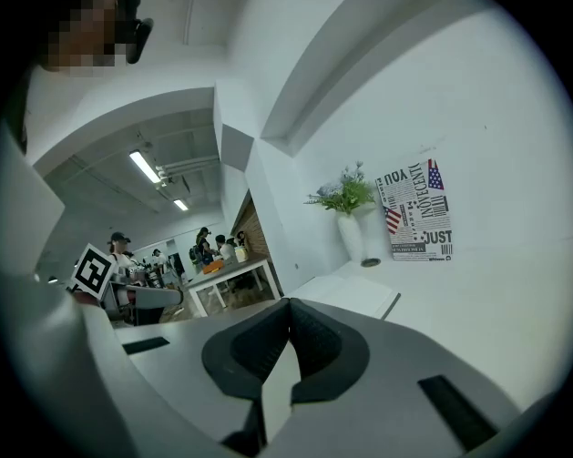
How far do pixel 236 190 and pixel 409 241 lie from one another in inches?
76.42

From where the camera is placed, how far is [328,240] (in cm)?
70.1

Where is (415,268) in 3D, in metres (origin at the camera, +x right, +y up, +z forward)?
(0.334, -0.101, 0.267)

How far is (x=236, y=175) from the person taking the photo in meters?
1.592

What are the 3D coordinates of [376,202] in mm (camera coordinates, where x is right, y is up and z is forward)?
(309, 92, 416)

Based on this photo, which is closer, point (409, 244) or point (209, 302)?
point (409, 244)

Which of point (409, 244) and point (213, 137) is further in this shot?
point (213, 137)

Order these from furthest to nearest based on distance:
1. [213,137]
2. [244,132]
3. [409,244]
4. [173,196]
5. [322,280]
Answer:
[173,196] > [213,137] > [244,132] > [322,280] > [409,244]

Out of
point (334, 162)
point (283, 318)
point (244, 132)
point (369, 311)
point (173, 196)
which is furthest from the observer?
point (173, 196)

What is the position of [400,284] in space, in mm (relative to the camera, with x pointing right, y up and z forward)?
(260, -127, 245)

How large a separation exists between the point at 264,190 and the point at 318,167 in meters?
0.328

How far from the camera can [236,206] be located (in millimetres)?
2193

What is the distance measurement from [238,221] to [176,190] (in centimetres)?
221.8

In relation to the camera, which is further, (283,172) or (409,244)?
(283,172)

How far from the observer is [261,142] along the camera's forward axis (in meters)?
0.698

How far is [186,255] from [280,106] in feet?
16.826

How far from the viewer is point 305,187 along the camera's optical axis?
2.414 ft

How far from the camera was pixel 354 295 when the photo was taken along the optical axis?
262mm

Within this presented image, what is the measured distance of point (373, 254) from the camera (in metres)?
0.476

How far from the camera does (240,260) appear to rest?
1.391 m

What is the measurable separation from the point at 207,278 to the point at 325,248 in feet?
3.599

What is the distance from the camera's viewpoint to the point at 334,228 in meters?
0.635

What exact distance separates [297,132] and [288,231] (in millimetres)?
538
